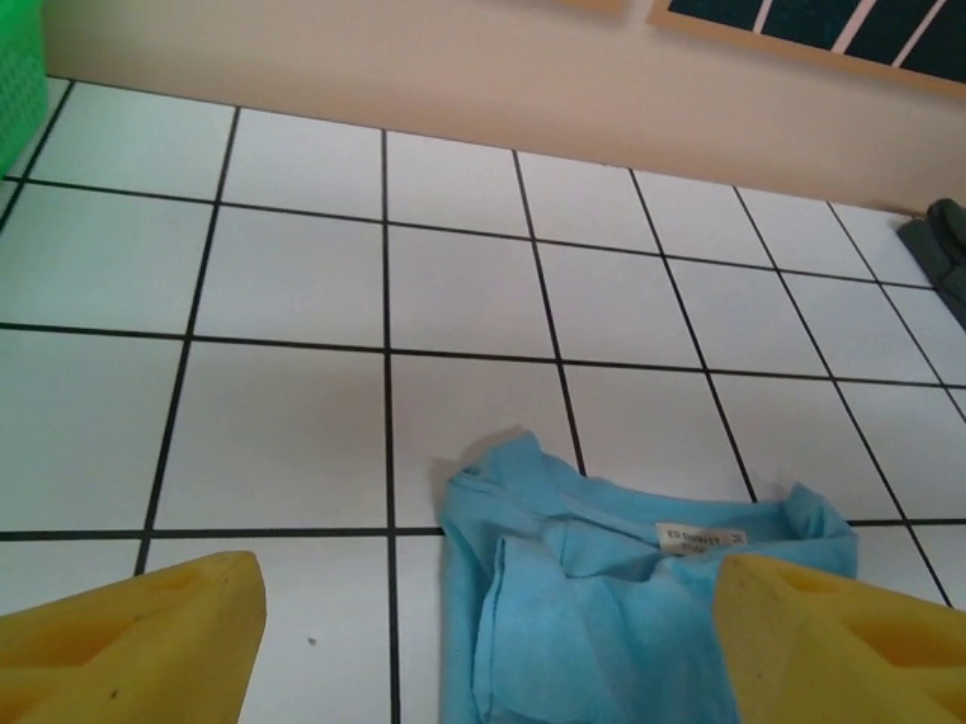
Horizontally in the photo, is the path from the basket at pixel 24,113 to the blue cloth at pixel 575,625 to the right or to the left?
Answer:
right
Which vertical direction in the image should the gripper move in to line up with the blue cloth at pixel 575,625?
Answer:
down
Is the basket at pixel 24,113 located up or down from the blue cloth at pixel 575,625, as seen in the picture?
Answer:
up
